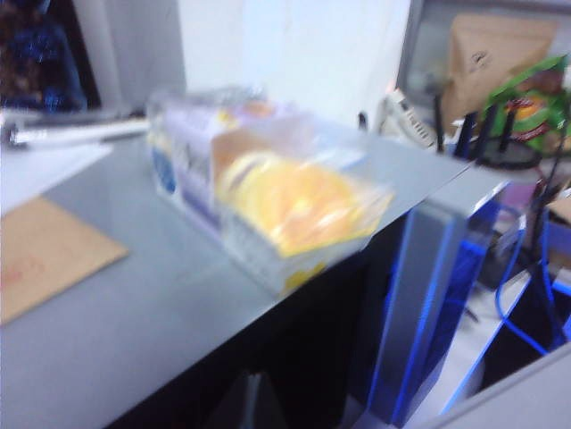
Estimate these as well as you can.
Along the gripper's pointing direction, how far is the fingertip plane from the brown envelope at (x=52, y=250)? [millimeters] Approximately 101 millimeters
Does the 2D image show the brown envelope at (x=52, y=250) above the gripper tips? Yes
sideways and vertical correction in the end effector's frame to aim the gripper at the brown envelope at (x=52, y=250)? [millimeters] Left 110 millimeters, down 33 millimeters
